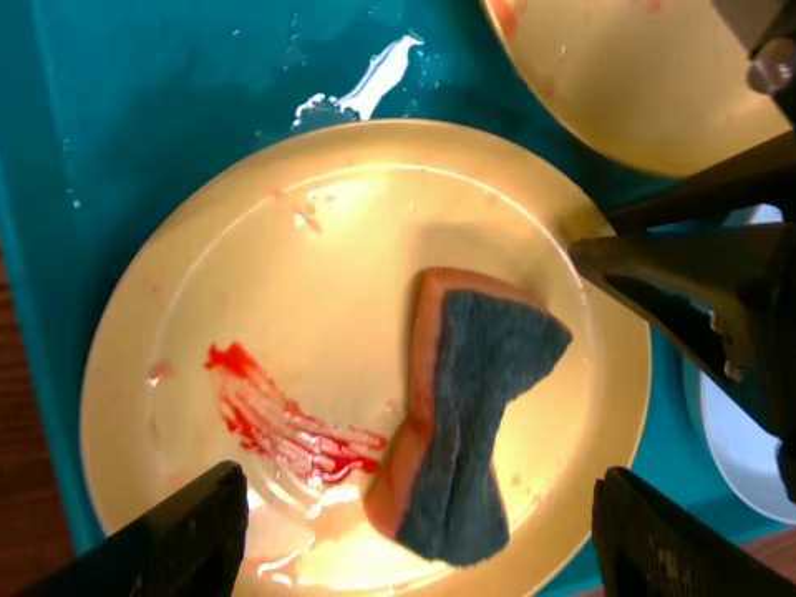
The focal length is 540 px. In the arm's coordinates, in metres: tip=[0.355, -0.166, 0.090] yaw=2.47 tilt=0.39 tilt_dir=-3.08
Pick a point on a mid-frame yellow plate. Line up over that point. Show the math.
Mid-frame yellow plate: pixel (305, 284)
Where the gripper would land: (339, 347)
Error right in the picture ≈ -0.011 m
Error up in the picture ≈ 0.022 m
Picture right, in the arm's axes = (cos(yaw), sin(yaw)) = (cos(2.47), sin(2.47)) = (-0.783, 0.622)
Picture up, in the arm's axes = (-sin(yaw), cos(yaw)) = (-0.622, -0.783)
Move = error right × picture right + error up × picture up = -0.011 × (-0.783, 0.622) + 0.022 × (-0.622, -0.783) = (-0.005, -0.024) m
Target = tip + move = (0.355, -0.166) + (-0.005, -0.024) = (0.350, -0.190) m
Length of the move = √((-0.005)² + (-0.024)²) = 0.025 m
Already lined up (within 0.02 m)? 0.025 ≥ 0.02, so no
